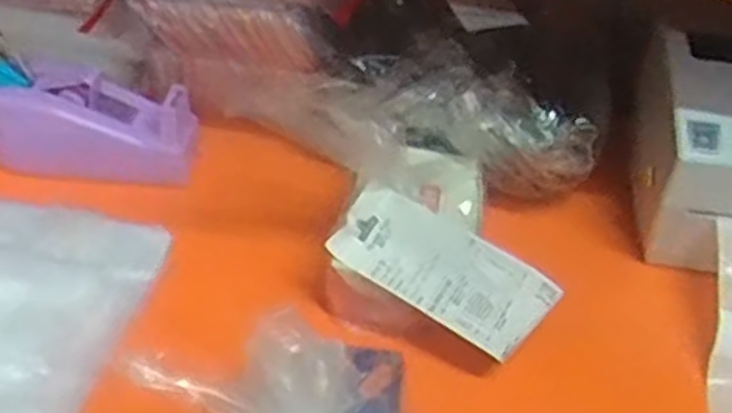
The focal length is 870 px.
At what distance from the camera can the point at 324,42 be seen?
893 mm

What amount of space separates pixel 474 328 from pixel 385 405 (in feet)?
0.354

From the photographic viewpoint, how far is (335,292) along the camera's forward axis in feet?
2.490

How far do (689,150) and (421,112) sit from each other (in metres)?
0.249

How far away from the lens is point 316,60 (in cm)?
90.1

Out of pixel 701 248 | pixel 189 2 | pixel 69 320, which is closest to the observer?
pixel 69 320

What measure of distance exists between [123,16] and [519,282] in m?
0.494

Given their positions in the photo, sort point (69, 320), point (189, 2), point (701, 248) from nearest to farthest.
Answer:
point (69, 320) → point (701, 248) → point (189, 2)

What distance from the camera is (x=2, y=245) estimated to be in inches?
30.85

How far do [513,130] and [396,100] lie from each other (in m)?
0.119

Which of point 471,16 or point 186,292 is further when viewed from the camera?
point 471,16

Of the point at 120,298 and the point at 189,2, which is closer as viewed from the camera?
the point at 120,298

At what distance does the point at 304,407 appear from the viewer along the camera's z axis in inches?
23.25

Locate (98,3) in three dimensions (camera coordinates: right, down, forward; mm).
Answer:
(-280, -213, 920)

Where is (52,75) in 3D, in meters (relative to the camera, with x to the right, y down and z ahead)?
(-0.312, -0.131, 0.879)

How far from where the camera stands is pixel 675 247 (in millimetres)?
810

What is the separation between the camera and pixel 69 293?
0.747m

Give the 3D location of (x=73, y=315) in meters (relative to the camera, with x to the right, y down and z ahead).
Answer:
(-0.240, 0.090, 0.735)

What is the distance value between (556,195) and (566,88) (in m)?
0.162

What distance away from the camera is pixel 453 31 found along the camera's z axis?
35.24 inches

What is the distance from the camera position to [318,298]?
77.6 cm

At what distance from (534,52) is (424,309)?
362 millimetres

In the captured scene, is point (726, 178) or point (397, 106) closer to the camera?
point (726, 178)
